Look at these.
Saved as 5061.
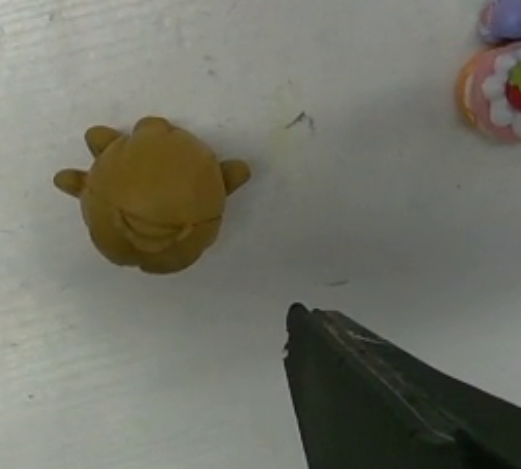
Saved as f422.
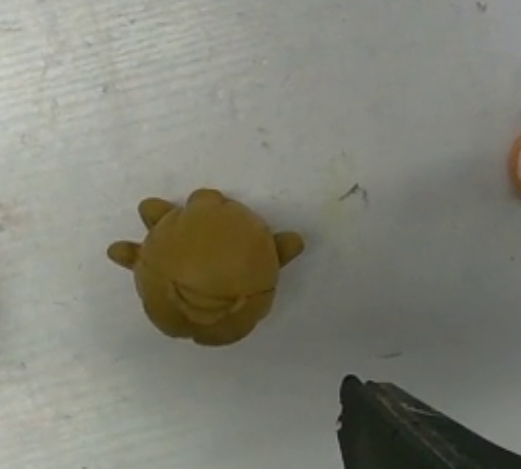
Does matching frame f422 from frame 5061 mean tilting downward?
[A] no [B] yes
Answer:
A
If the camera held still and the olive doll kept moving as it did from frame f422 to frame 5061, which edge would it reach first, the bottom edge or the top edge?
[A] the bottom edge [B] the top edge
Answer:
B
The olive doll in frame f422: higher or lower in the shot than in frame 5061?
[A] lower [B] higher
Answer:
A
